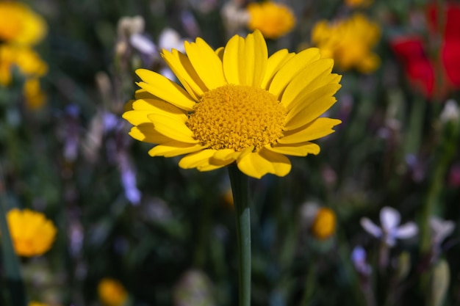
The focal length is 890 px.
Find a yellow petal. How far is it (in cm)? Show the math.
Location: (310, 131)
Endpoints: (278, 142), (341, 121)
Apparent span = √((341 − 278)² + (142 − 121)²) = 66 px
Physical span ≈ 1.5 cm
Depth = focal length × physical span ÷ apparent span = 890 × 1.5 ÷ 66 = 20.2 cm
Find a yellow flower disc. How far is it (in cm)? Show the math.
Location: (236, 106)
Endpoints: (123, 115), (334, 99)
Apparent span = √((334 − 123)² + (115 − 99)²) = 212 px
Physical span ≈ 5.1 cm
Depth = focal length × physical span ÷ apparent span = 890 × 5.1 ÷ 212 = 21.4 cm
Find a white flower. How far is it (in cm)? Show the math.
Location: (389, 227)
Endpoints: (361, 221), (417, 231)
Apparent span = √((417 − 361)² + (231 − 221)²) = 57 px
Physical span ≈ 1.8 cm
Depth = focal length × physical span ÷ apparent span = 890 × 1.8 ÷ 57 = 28.1 cm
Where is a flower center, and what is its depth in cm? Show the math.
Location: (237, 118)
Endpoints: (187, 121), (285, 116)
Apparent span = √((285 − 187)² + (121 − 116)²) = 98 px
Physical span ≈ 2.4 cm
Depth = focal length × physical span ÷ apparent span = 890 × 2.4 ÷ 98 = 21.8 cm
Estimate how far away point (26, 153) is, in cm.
38.5
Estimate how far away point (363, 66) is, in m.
0.360
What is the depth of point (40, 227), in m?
0.285
